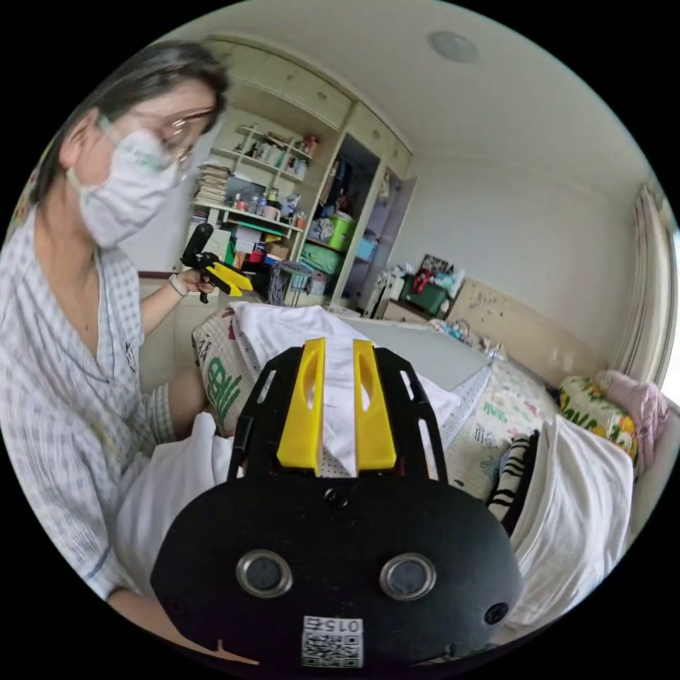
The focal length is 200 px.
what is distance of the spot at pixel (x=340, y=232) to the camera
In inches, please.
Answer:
roughly 120.5 in
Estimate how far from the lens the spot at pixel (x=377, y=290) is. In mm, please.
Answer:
roughly 3047 mm
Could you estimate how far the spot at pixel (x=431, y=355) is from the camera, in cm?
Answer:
roughly 93.9 cm
